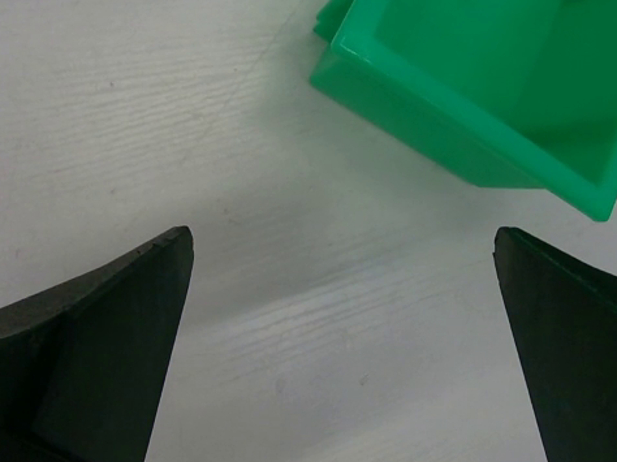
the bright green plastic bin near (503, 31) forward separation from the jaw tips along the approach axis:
13.5cm
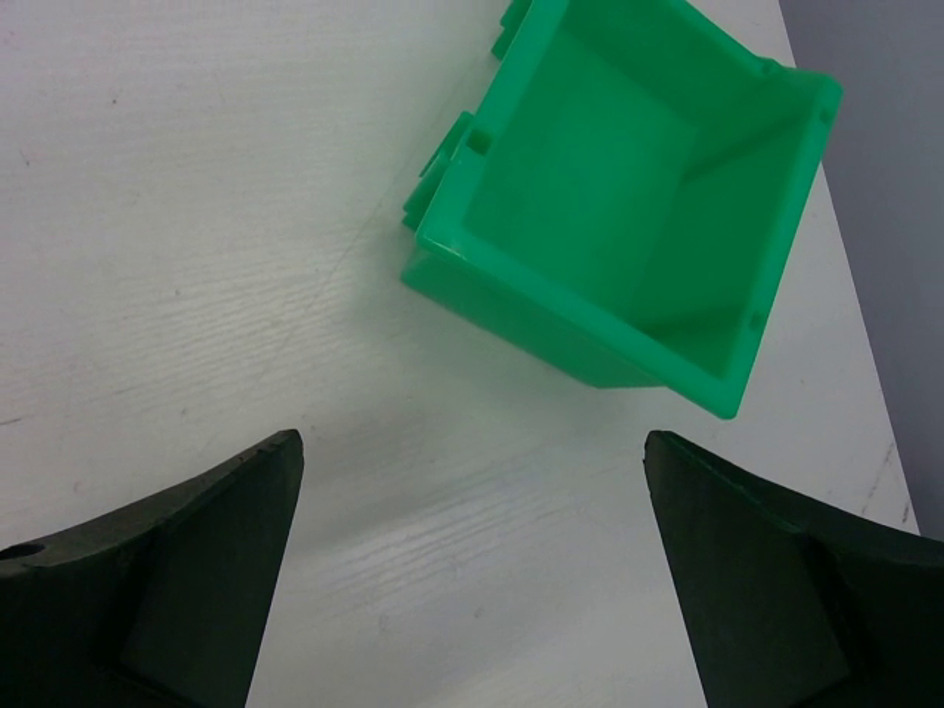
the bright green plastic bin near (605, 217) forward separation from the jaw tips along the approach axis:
13.5cm
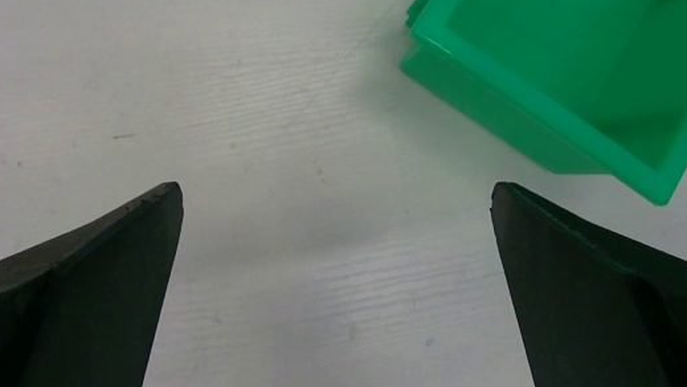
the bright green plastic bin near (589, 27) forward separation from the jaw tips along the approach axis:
13.4cm
